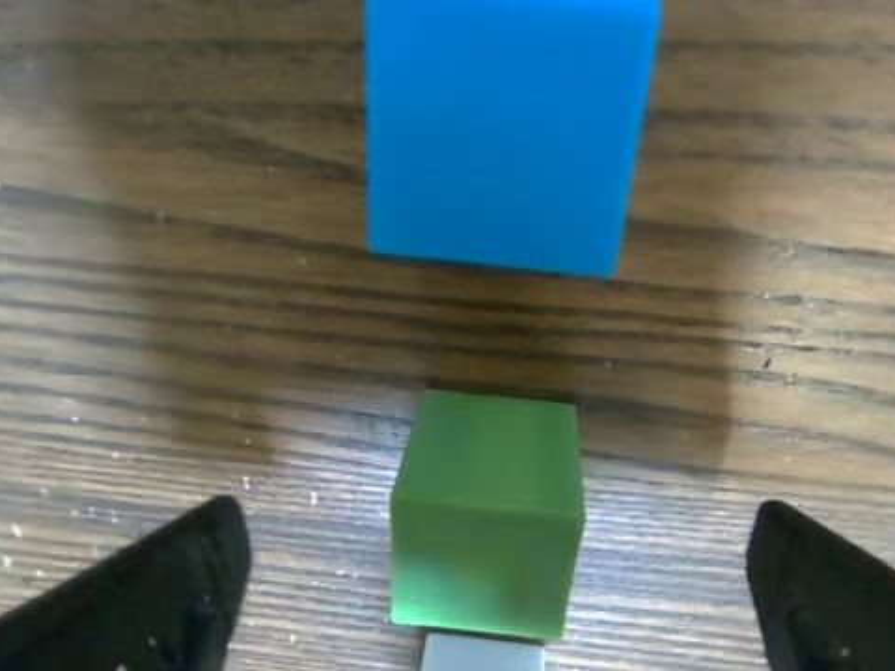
1. Can I get the width of the green cube near 483,537 in inches? No need to be exact.
1 inch.
2. Which is farther from the spot the photo was taken from, the blue cube near 509,123 or the green cube near 483,537?
[A] the green cube
[B] the blue cube
[A] the green cube
